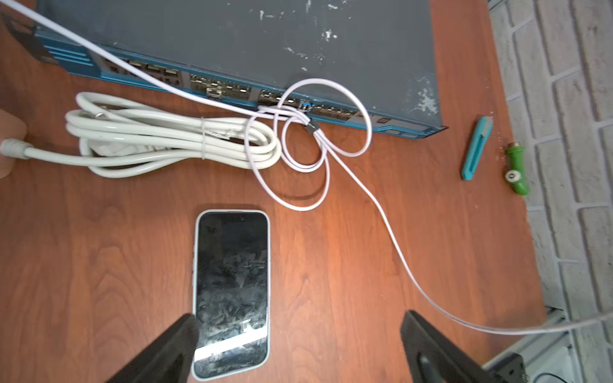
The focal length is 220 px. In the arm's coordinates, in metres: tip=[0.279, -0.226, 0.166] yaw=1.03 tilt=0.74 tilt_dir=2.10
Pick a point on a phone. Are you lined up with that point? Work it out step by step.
Phone: pixel (232, 291)
Where the gripper would land if lowered vertically: (246, 272)
Gap right in the image ~ -0.014 m
Gap up in the image ~ -0.016 m
Image right, in the arm's axes = (cos(yaw), sin(yaw)) = (cos(1.03), sin(1.03)) = (0.515, 0.857)
Image up, in the arm's axes = (-sin(yaw), cos(yaw)) = (-0.857, 0.515)
Move = gap right * image right + gap up * image up = -0.014 * (0.515, 0.857) + (-0.016) * (-0.857, 0.515) = (0.007, -0.020) m
New position = tip + move = (0.279, -0.226) + (0.007, -0.020) = (0.286, -0.246) m
Length of the move = sqrt(0.007**2 + (-0.020)**2) = 0.021 m
Lined up (within 0.02 m)? 0.021 >= 0.02, so no
